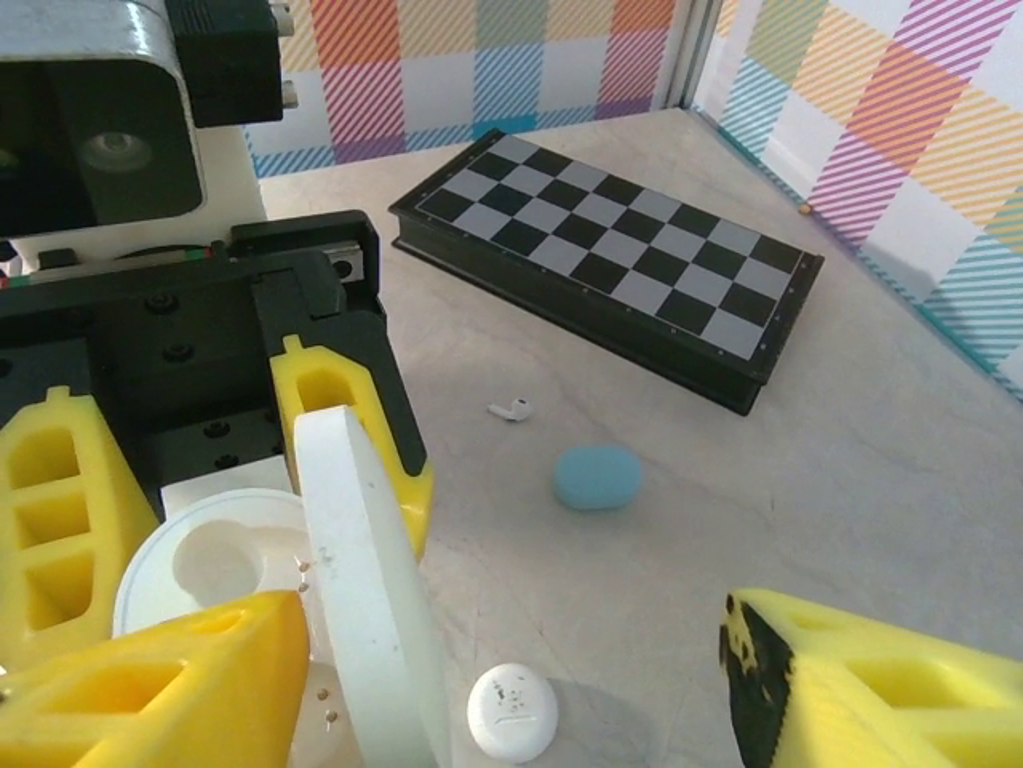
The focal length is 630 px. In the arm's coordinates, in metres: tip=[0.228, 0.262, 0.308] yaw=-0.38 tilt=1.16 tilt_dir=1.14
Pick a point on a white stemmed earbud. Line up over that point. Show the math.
White stemmed earbud: at (520, 412)
Going straight down, the gripper lands: below the picture
Gap right in the picture ≈ 0.038 m
Gap up in the picture ≈ 0.260 m
Picture right, in the arm's axes = (cos(yaw), sin(yaw)) = (cos(-0.38), sin(-0.38)) = (0.929, -0.371)
Picture up, in the arm's axes = (-sin(yaw), cos(yaw)) = (0.371, 0.929)
Move = gap right × picture right + gap up × picture up = 0.038 × (0.929, -0.371) + 0.260 × (0.371, 0.929) = (0.132, 0.227) m
Goal = tip + move = (0.228, 0.262) + (0.132, 0.227) = (0.360, 0.489) m
Distance to move = √(0.132² + 0.227²) = 0.263 m
Lined up before moving (within 0.02 m)? 0.263 ≥ 0.02, so no
